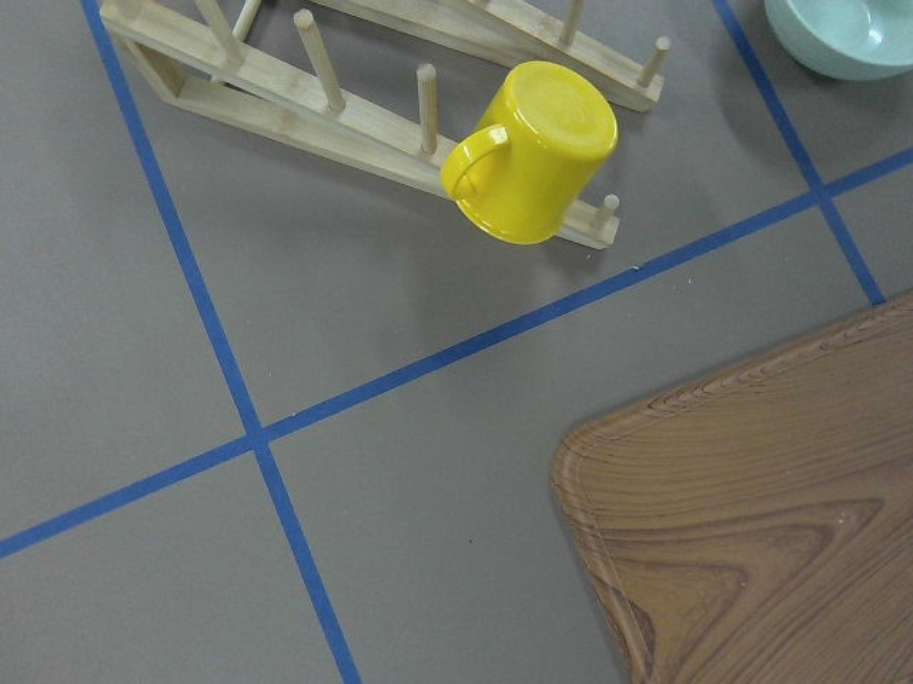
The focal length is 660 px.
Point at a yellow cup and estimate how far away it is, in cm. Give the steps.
Position in the image: (547, 131)
Endpoints: (479, 225), (586, 80)
Apparent size = √((586 - 479)² + (225 - 80)²) = 180 px
Real size ≈ 9.2 cm
Distance from the camera = focal length · real size / apparent size = 660 · 9.2 / 180 = 33.7 cm
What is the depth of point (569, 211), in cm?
40.2
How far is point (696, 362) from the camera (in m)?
0.418
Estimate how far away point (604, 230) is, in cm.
41.1
